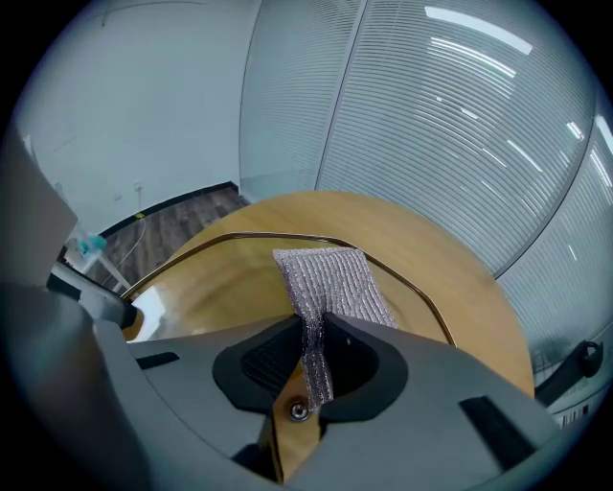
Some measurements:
Where in the image can you see the cloth?
=> (331, 279)
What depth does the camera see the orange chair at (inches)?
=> No orange chair in view
How far from the camera would you say the spot at (380, 119) is (inches)?
=> 18.7
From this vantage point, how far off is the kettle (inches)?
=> Not in frame
Quick one: the spot at (247, 259) nearer the lens than the spot at (252, 317)? Reply YES or NO.
=> NO
